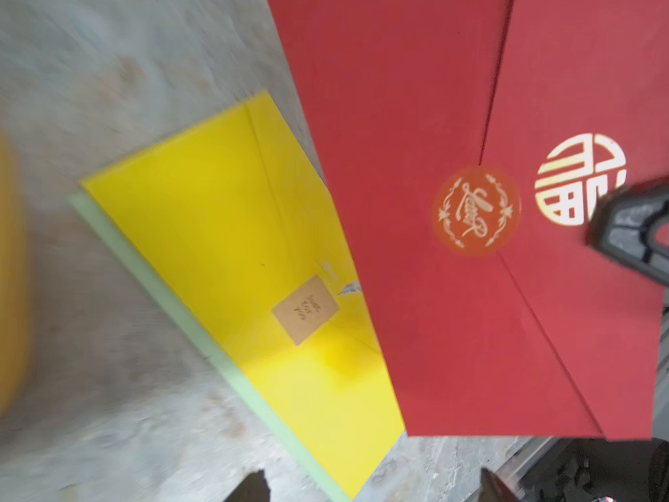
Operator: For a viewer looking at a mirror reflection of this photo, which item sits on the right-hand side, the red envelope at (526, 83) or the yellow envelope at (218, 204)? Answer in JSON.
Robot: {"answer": "the yellow envelope"}
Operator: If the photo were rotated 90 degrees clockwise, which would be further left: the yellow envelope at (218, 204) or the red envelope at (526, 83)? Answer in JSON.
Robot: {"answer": "the yellow envelope"}
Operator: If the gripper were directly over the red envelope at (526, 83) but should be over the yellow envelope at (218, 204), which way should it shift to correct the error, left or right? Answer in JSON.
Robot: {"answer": "left"}
